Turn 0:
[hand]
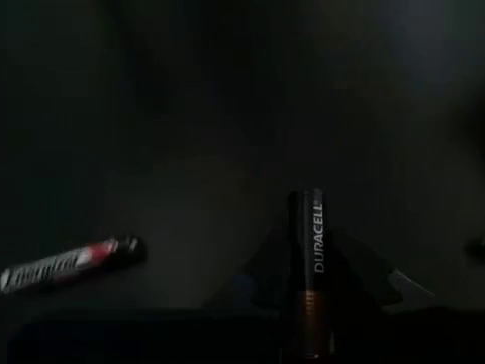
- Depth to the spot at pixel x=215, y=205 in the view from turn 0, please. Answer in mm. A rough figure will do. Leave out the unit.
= 136
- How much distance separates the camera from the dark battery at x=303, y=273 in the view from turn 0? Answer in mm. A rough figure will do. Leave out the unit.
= 90
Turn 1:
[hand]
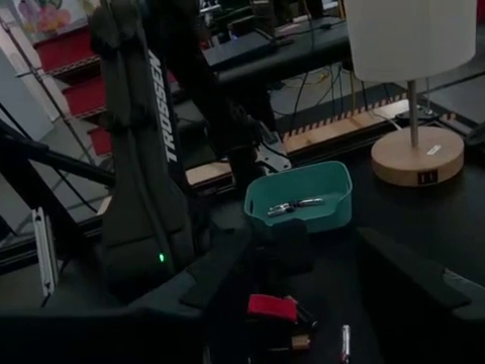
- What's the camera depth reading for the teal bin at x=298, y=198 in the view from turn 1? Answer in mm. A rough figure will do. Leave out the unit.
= 533
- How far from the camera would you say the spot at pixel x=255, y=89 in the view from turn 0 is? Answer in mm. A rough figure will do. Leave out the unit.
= 159
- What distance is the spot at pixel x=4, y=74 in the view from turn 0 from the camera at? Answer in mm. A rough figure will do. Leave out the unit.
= 167
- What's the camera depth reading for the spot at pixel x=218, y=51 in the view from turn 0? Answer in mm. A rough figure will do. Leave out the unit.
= 170
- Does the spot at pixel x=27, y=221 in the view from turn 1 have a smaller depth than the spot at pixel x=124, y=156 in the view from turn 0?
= No.
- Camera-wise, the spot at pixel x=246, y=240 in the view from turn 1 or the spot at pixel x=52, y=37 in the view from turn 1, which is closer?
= spot at pixel x=246, y=240 in the view from turn 1
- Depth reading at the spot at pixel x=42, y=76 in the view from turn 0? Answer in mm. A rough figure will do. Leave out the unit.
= 166
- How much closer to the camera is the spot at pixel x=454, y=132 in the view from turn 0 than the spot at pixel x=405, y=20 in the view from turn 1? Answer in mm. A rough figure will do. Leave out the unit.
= 215
